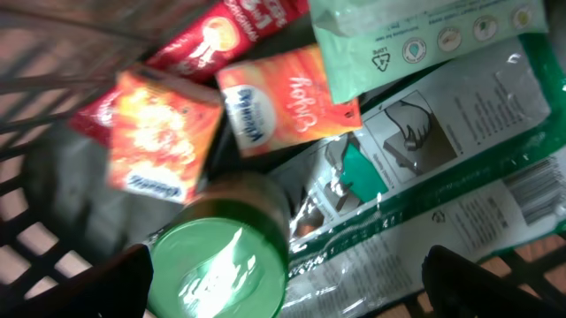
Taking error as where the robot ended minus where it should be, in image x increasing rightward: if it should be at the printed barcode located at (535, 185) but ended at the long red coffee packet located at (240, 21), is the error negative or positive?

negative

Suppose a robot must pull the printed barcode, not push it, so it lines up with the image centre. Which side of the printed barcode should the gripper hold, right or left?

left

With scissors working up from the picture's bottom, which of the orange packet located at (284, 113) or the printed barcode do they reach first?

the printed barcode

